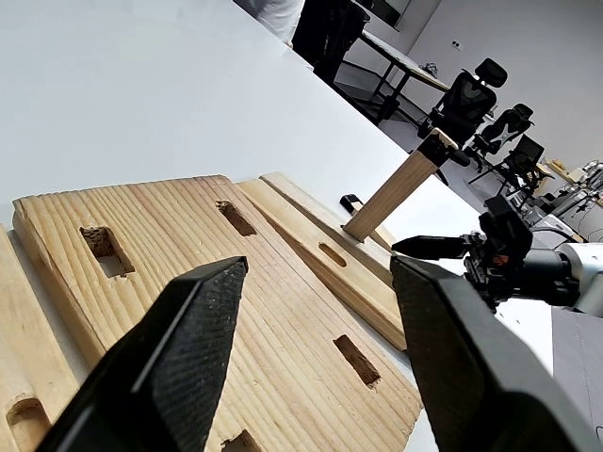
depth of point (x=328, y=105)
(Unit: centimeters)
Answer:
The camera is 61.9 cm from point (x=328, y=105).
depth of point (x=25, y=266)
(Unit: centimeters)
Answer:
The camera is 15.2 cm from point (x=25, y=266).
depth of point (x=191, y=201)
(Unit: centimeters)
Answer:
The camera is 21.3 cm from point (x=191, y=201).
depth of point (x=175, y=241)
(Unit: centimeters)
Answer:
The camera is 18.2 cm from point (x=175, y=241).
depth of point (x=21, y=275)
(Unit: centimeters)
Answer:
The camera is 14.0 cm from point (x=21, y=275).
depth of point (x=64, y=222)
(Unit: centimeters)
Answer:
The camera is 15.7 cm from point (x=64, y=222).
